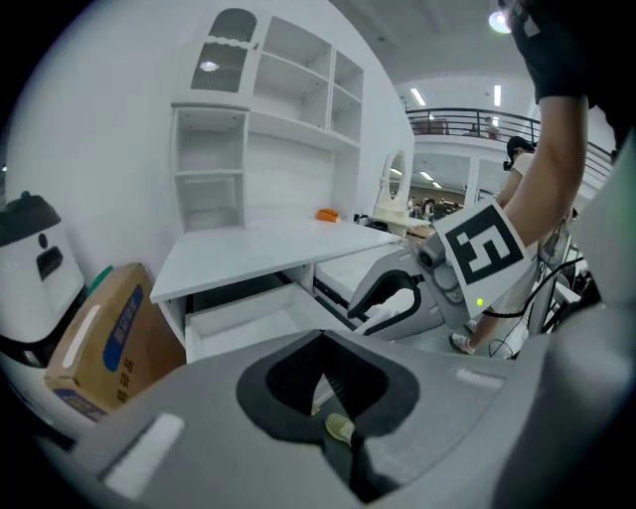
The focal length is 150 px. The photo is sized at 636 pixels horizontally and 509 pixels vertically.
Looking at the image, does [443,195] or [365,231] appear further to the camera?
[443,195]

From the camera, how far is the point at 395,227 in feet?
4.354

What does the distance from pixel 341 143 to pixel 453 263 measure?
3.124ft

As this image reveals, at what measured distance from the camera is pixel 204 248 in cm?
39.9

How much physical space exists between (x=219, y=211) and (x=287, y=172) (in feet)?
1.481

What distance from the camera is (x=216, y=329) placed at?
353 millimetres

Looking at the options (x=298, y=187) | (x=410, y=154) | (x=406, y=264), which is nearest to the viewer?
(x=406, y=264)

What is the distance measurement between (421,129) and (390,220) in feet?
12.080

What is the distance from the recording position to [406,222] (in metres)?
1.408

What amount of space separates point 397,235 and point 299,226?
3.349 ft

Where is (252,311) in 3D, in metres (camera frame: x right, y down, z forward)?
(-0.201, 0.171, 0.417)

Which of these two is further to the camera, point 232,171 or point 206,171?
point 232,171

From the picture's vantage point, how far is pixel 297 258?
0.391 metres

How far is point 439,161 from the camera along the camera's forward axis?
331.0cm

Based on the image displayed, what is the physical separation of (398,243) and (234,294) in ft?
2.810

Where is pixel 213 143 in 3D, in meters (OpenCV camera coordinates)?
(-0.503, -0.530, 0.525)

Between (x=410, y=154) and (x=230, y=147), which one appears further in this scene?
(x=410, y=154)

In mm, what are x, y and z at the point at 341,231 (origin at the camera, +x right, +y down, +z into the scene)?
(112, -124, 754)

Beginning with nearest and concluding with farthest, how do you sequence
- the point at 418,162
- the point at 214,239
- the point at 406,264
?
the point at 406,264 < the point at 214,239 < the point at 418,162

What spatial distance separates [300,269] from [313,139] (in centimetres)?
76.5

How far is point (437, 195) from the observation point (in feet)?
14.338

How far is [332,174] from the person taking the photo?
3.390 ft

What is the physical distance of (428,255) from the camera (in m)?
0.124
